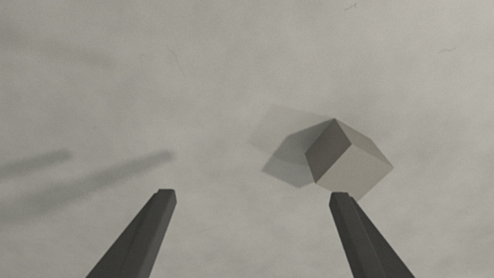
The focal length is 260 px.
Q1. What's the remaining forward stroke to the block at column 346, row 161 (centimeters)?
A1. 5.7 cm

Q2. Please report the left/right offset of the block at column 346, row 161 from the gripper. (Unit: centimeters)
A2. right by 6.0 cm

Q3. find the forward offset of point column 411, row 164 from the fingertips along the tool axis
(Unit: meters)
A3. 0.097 m

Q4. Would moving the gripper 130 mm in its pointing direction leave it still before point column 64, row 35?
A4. no

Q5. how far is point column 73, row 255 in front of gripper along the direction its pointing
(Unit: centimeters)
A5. 8.9 cm

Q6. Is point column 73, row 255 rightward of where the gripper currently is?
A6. no

